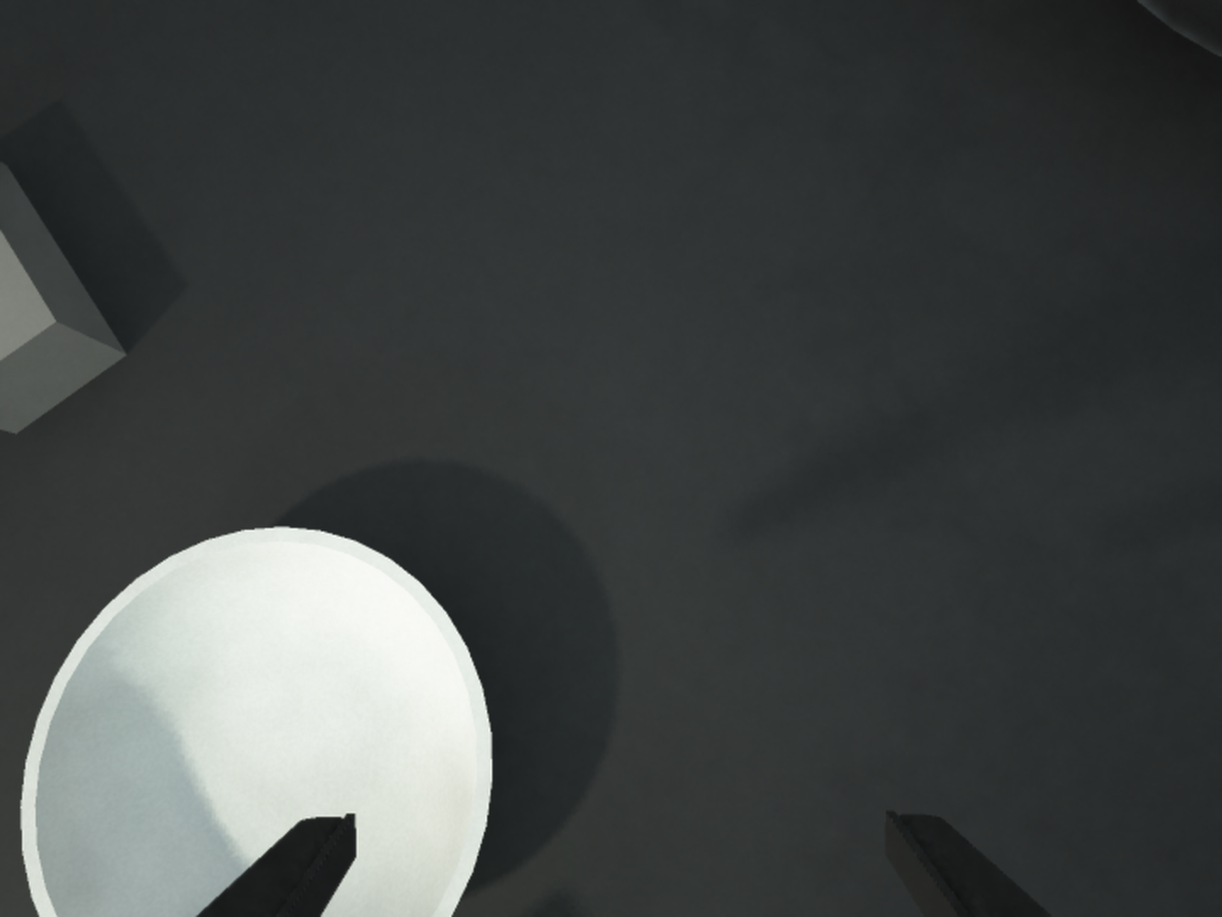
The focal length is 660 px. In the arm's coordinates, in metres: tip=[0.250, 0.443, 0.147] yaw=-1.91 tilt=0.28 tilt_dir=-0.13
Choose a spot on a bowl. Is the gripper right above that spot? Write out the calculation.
Bowl: at (258, 734)
Going straight down, the gripper lands at: (635, 741)
Gap right in the picture ~ -0.087 m
Gap up in the picture ~ 0.002 m
Picture right, in the arm's axes = (cos(yaw), sin(yaw)) = (cos(-1.91), sin(-1.91)) = (-0.333, -0.943)
Picture up, in the arm's axes = (-sin(yaw), cos(yaw)) = (0.943, -0.333)
Move = gap right * picture right + gap up * picture up = -0.087 * (-0.333, -0.943) + 0.002 * (0.943, -0.333) = (0.031, 0.081) m
Goal = tip + move = (0.250, 0.443) + (0.031, 0.081) = (0.281, 0.524) m
Distance to move = sqrt(0.031**2 + 0.081**2) = 0.087 m
Lined up (within 0.02 m)? 0.087 >= 0.02, so no
